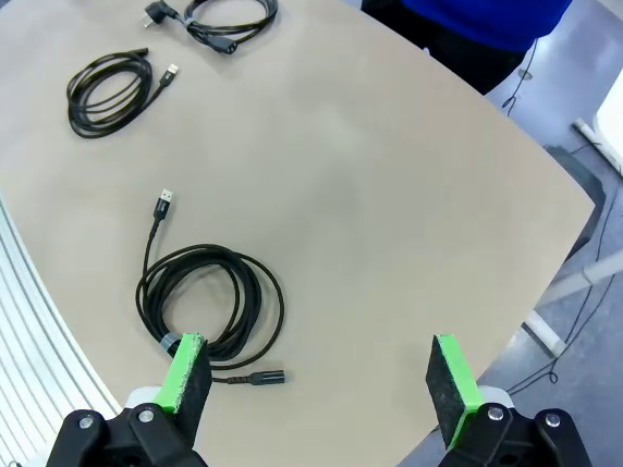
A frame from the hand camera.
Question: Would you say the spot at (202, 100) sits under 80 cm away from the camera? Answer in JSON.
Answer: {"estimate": true}

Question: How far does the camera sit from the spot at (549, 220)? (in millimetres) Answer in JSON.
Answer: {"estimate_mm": 432}

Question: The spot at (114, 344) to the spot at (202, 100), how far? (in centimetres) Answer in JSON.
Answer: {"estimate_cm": 32.4}

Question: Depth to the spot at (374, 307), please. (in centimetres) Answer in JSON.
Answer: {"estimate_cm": 39.6}

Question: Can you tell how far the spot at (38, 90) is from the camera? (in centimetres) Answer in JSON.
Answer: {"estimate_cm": 51.4}

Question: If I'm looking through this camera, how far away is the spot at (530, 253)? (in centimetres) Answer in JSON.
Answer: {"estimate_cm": 41.6}

